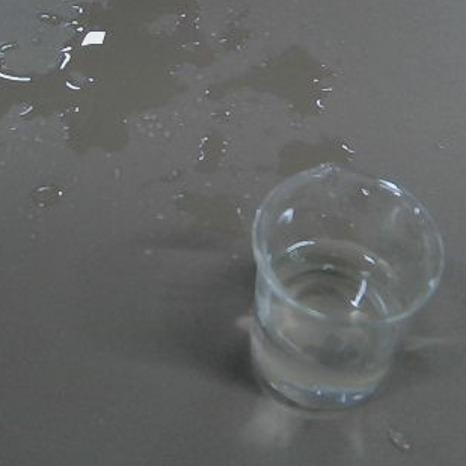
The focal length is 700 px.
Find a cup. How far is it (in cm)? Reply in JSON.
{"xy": [349, 251], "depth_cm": 25.3}
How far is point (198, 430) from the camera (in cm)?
21.1
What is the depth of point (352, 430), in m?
0.21
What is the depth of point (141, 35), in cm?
32.9
